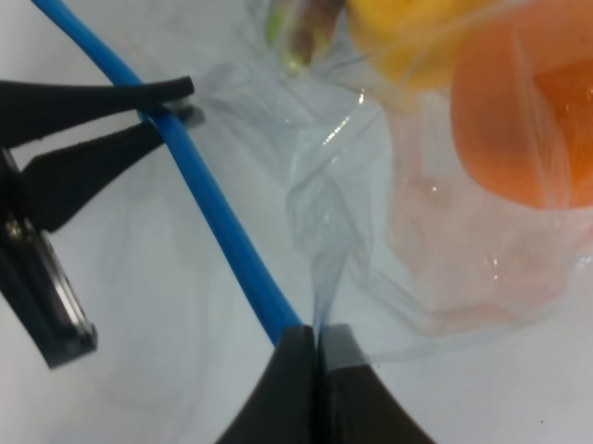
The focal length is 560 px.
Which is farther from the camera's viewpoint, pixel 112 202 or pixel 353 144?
pixel 112 202

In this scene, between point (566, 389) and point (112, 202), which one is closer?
point (566, 389)

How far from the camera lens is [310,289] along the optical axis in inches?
11.66

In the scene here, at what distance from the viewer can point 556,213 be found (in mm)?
234

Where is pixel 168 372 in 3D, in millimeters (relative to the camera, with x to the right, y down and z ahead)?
(-81, 93, 355)

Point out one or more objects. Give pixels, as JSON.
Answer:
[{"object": "blue zip strip", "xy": [223, 223]}]

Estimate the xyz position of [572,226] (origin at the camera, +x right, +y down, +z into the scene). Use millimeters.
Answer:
(111, 1, 231)

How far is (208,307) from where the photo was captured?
1.118 ft

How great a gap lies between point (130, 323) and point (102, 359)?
0.036m

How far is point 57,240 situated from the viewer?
0.428 metres

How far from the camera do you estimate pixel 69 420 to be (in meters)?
0.400

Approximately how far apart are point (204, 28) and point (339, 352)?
0.307m

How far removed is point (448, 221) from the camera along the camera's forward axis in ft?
0.852

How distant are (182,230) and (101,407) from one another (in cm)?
13.5

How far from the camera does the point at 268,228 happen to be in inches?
12.37

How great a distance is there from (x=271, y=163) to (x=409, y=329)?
12.2cm

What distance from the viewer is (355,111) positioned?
0.293m
